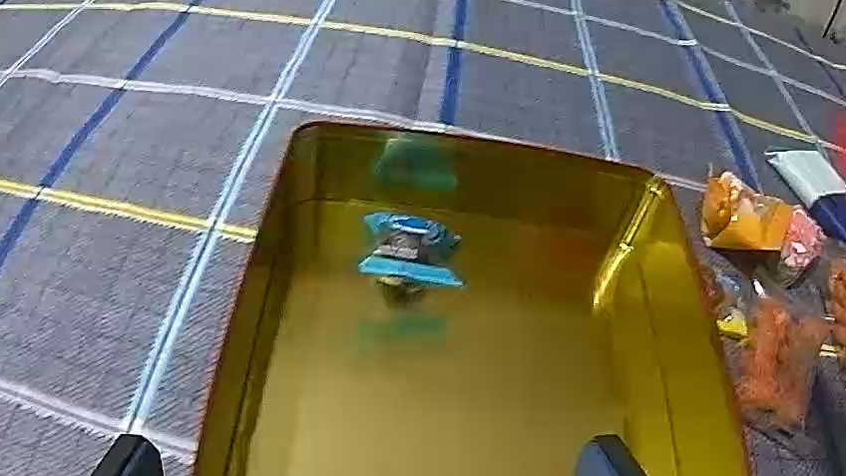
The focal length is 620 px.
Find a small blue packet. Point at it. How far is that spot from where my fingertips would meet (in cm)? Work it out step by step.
Where the fingertips would meet: at (369, 438), depth: about 13.1 cm
Small blue packet: at (410, 254), depth: about 27.4 cm
Ahead = object depth - fingertip depth = 27.4 - 13.1 = 14.3 cm
Right of the fingertips: about 1.8 cm
Down from the fingertips: about -4.5 cm
Total distance = sqrt(ahead^2 + right^2 + down^2) = sqrt(14.3^2 + 1.8^2 + (-4.5)^2) = 15.1 cm
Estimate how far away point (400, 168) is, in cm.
28.3
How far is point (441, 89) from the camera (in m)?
0.380
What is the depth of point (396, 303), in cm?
26.7
